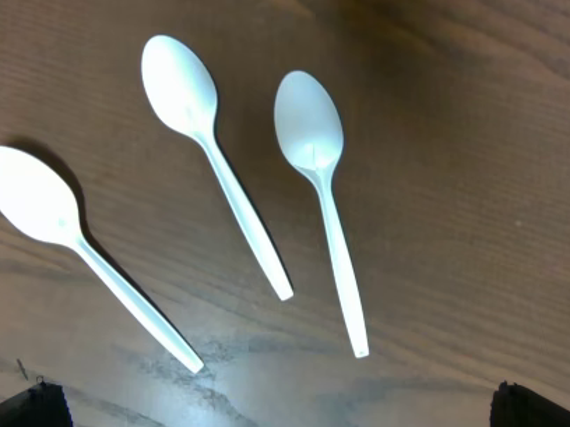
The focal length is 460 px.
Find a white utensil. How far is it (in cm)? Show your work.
Position in the image: (179, 85)
Edge pixels: (154, 37), (285, 299)
Size in pixels = sqrt((285 - 154)^2 + (299 - 37)^2) = 293 px
Real size ≈ 16.9 cm
Distance = focal length * real size / size in pixels = 460 * 16.9 / 293 = 26.5 cm
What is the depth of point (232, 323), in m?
0.266
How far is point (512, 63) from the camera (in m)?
0.261
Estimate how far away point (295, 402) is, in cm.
26.8
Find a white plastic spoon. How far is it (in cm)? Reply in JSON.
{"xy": [34, 197], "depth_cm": 25.6}
